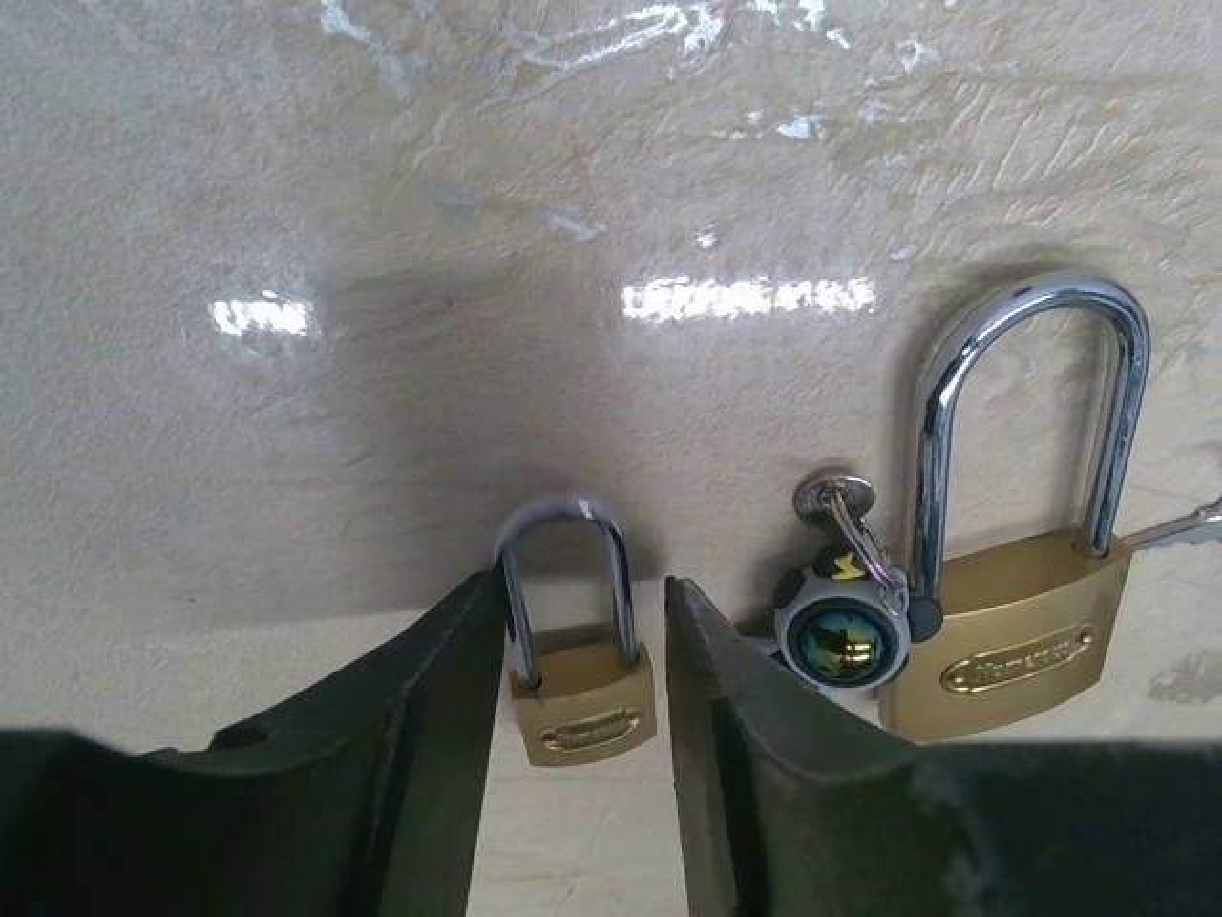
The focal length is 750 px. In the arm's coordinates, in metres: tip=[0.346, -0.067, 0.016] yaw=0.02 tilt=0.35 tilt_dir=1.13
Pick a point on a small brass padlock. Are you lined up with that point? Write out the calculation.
Small brass padlock: at (573, 696)
Spot straight below the gripper: (579, 573)
Offset right in the image ≈ -0.003 m
Offset up in the image ≈ -0.021 m
Image right, in the arm's axes = (cos(yaw), sin(yaw)) = (cos(0.02), sin(0.02)) = (1.000, 0.020)
Image up, in the arm's axes = (-sin(yaw), cos(yaw)) = (-0.020, 1.000)
Move = offset right · image right + offset up · image up = -0.003 · (1.000, 0.020) + (-0.021) · (-0.020, 1.000) = (-0.003, -0.021) m
Target = tip + move = (0.346, -0.067) + (-0.003, -0.021) = (0.343, -0.088) m
Length of the move = √((-0.003)² + (-0.021)²) = 0.021 m
Lined up (within 0.02 m)? 0.021 ≥ 0.02, so no
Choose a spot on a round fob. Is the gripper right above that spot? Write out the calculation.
Round fob: at (841, 629)
Spot straight below the gripper: (579, 573)
Offset right in the image ≈ 0.050 m
Offset up in the image ≈ -0.007 m
Image right, in the arm's axes = (cos(yaw), sin(yaw)) = (cos(0.02), sin(0.02)) = (1.000, 0.020)
Image up, in the arm's axes = (-sin(yaw), cos(yaw)) = (-0.020, 1.000)
Move = offset right · image right + offset up · image up = 0.050 · (1.000, 0.020) + (-0.007) · (-0.020, 1.000) = (0.050, -0.006) m
Target = tip + move = (0.346, -0.067) + (0.050, -0.006) = (0.396, -0.073) m
Length of the move = √(0.050² + (-0.006)²) = 0.050 m
Lined up (within 0.02 m)? 0.050 ≥ 0.02, so no
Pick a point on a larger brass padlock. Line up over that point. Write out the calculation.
Larger brass padlock: at (1014, 642)
Spot straight below the gripper: (579, 573)
Offset right in the image ≈ 0.097 m
Offset up in the image ≈ -0.022 m
Image right, in the arm's axes = (cos(yaw), sin(yaw)) = (cos(0.02), sin(0.02)) = (1.000, 0.020)
Image up, in the arm's axes = (-sin(yaw), cos(yaw)) = (-0.020, 1.000)
Move = offset right · image right + offset up · image up = 0.097 · (1.000, 0.020) + (-0.022) · (-0.020, 1.000) = (0.097, -0.020) m
Target = tip + move = (0.346, -0.067) + (0.097, -0.020) = (0.443, -0.087) m
Length of the move = √(0.097² + (-0.020)²) = 0.099 m
Already lined up (within 0.02 m)? 0.099 ≥ 0.02, so no
